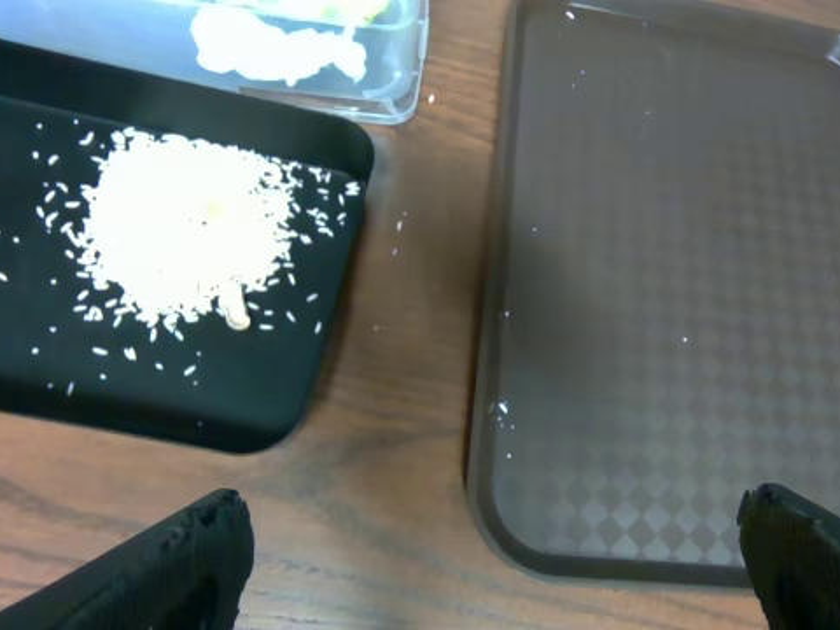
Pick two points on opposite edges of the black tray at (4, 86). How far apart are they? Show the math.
Real span ~ 19.1 cm
Edges: (76, 422), (156, 78)
Apparent span = sqrt((156 - 76)**2 + (422 - 78)**2) = 353 px
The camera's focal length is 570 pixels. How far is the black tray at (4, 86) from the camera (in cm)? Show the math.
Distance = focal length * real span / apparent span = 570 * 19.1 / 353 = 30.8 cm
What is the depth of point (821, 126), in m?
0.417
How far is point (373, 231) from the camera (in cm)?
33.7
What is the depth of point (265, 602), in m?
0.266
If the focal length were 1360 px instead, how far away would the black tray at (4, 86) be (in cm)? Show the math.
Distance = focal length * real span / apparent span = 1360 * 19.1 / 353 = 73.6 cm
